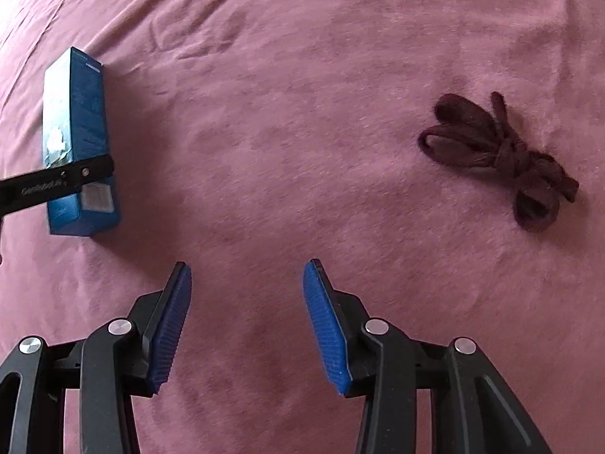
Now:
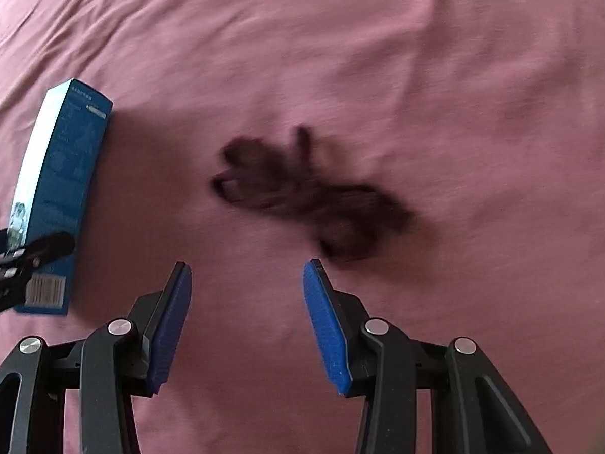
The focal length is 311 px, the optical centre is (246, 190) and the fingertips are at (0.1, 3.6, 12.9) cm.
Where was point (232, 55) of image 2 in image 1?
[408, 16]
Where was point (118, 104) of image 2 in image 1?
[268, 48]
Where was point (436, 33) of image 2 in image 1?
[571, 30]
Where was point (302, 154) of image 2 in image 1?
[499, 119]
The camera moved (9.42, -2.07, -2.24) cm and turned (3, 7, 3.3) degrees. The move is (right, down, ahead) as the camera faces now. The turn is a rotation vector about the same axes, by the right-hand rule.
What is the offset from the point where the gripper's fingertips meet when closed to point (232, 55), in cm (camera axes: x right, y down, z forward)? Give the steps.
Same point in image 1: (408, 16)
Lens distortion: too large to triangulate
Estimated depth ≈ 20.9 cm
Right of the camera ≈ -1.0 cm
Down from the camera ≈ -9.7 cm
From the fingertips = (right, down, depth) - fingertips = (-1.0, -9.7, 20.9) - (0.1, 3.6, 12.9) = (-1.1, -13.3, 8.0) cm
Between the fingers? no
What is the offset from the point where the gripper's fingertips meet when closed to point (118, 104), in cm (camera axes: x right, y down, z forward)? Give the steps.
Same point in image 1: (268, 48)
Lens distortion: too large to triangulate
Estimated depth ≈ 23.7 cm
Right of the camera ≈ -10.7 cm
Down from the camera ≈ -7.2 cm
From the fingertips = (right, down, depth) - fingertips = (-10.7, -7.2, 23.7) - (0.1, 3.6, 12.9) = (-10.8, -10.8, 10.8) cm
Between the fingers? no
